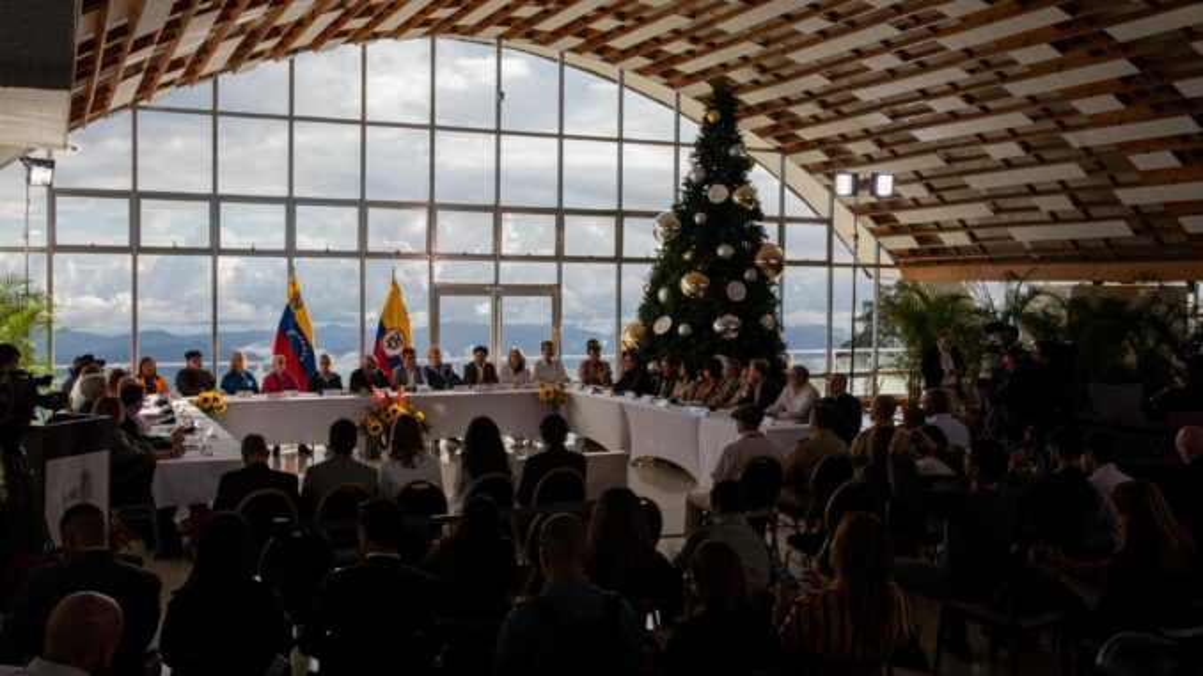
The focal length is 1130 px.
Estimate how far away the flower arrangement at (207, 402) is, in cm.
1097.7
